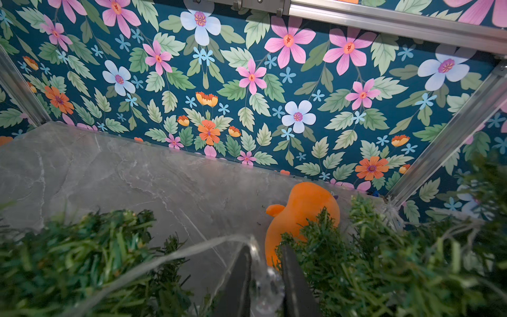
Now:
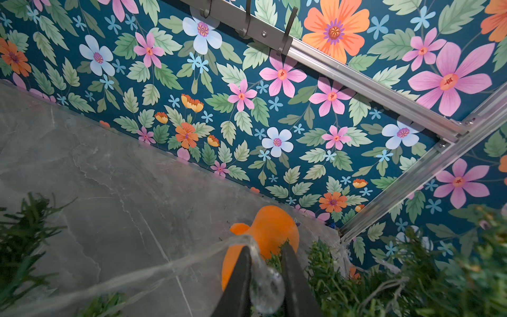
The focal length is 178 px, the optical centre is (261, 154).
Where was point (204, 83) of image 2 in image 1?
[213, 75]
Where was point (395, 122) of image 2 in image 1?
[434, 56]
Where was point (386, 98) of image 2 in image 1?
[416, 28]
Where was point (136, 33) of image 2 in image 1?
[144, 45]
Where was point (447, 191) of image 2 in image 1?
out of view
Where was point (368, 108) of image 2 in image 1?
[396, 48]
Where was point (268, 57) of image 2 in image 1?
[270, 26]
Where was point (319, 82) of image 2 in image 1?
[331, 35]
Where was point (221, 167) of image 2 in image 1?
[247, 156]
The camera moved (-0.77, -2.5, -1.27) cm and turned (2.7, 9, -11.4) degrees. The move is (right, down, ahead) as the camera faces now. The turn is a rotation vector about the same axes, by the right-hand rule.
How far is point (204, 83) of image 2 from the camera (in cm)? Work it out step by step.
In image 1: (213, 75)
Lens distortion: small, but non-square pixels can throw off triangulation
Depth by eye ≈ 42.5 cm
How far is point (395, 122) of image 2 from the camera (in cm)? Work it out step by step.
In image 1: (434, 56)
Lens distortion: small, but non-square pixels can throw off triangulation
Depth by eye ≈ 38.4 cm
